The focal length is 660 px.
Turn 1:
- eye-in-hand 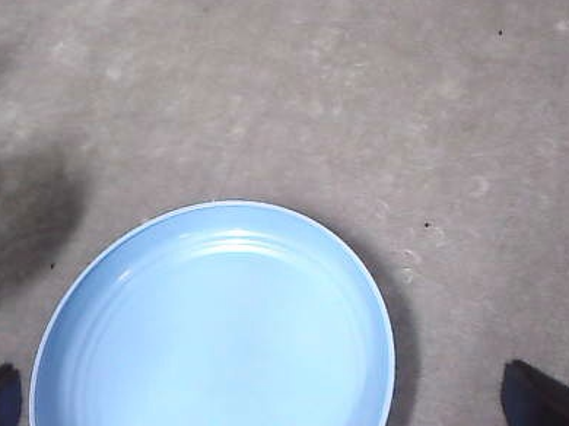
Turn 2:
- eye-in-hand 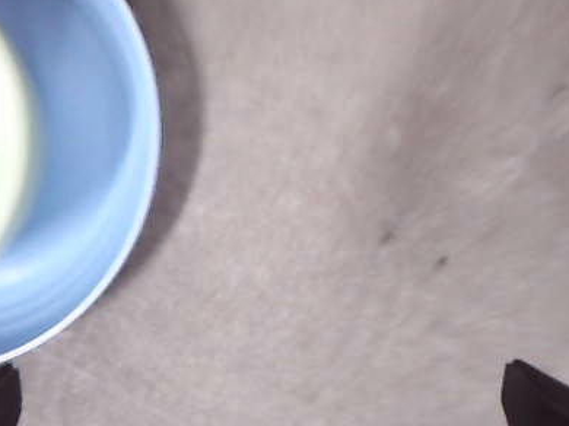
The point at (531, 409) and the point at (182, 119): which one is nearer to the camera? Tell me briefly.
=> Pretty sure it's the point at (531, 409).
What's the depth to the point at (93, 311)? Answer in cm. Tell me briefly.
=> It's 28.9 centimetres away.
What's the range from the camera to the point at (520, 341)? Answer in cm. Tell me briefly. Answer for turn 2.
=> Depth: 27.2 centimetres.
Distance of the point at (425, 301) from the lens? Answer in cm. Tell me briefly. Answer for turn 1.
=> Around 37.2 centimetres.
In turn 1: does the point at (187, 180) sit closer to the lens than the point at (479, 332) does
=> No
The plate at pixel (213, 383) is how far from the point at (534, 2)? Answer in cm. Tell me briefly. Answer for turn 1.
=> It's about 34.2 centimetres.
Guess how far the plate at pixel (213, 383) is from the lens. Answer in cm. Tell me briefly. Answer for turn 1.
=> About 36.8 centimetres.
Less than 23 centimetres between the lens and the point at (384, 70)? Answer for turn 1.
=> No
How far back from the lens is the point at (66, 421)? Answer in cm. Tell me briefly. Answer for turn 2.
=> Approximately 29.0 centimetres.
